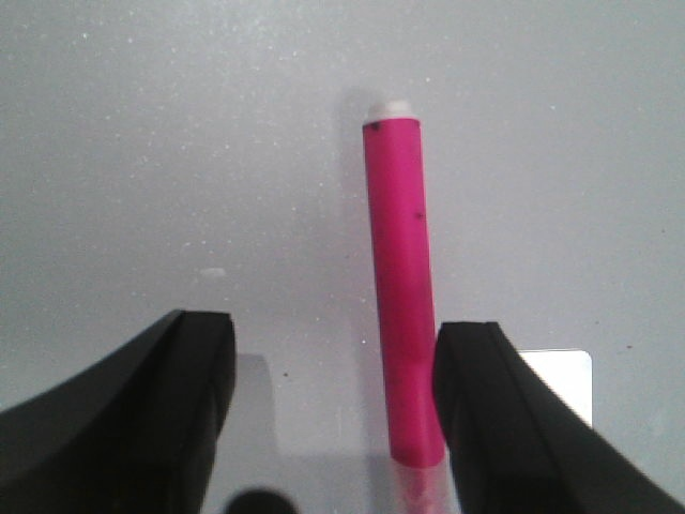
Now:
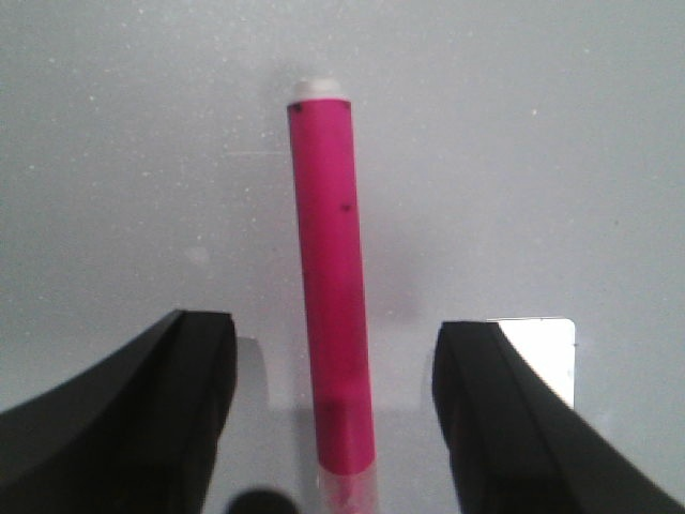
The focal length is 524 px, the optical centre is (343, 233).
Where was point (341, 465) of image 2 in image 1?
[414, 457]
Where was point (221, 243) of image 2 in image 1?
[298, 253]
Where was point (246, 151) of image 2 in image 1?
[321, 169]
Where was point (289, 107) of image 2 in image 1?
[365, 127]
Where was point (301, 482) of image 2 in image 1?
[372, 481]
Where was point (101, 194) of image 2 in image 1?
[191, 209]
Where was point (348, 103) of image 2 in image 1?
[418, 122]
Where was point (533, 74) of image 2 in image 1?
[580, 97]
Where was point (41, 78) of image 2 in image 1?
[140, 106]
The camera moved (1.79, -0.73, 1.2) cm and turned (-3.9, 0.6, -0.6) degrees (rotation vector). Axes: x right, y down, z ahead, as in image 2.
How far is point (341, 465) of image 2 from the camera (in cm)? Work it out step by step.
Match in image 1: (414, 457)
Lens distortion: small
Corrected for the turn = (414, 457) rotated by (3.9, -0.6, 0.6) degrees = (405, 416)
Disparity in x = 405 − 341 = 64 px
Pixels from centre = 405 − 343 = 62 px
Depth = (focal length × move right − pixels from centre × move ahead) ÷ disparity = (524 × 1.79 − 62 × 1.2) ÷ 64 = (937.96 − 74.4) ÷ 64 = 863.56 ÷ 64 = 13.5 cm
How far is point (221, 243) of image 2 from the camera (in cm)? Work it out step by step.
Match in image 1: (298, 253)
Lens distortion: small
Corrected for the turn = (298, 253) rotated by (3.9, -0.6, 0.6) degrees = (292, 217)
Disparity in x = 292 − 221 = 71 px
Pixels from centre = 292 − 343 = -51 px
Depth = (focal length × move right − pixels from centre × move ahead) ÷ disparity = (524 × 1.79 − (-51) × 1.2) ÷ 71 = (937.96 − (-61.2)) ÷ 71 = 999.16 ÷ 71 = 14.1 cm
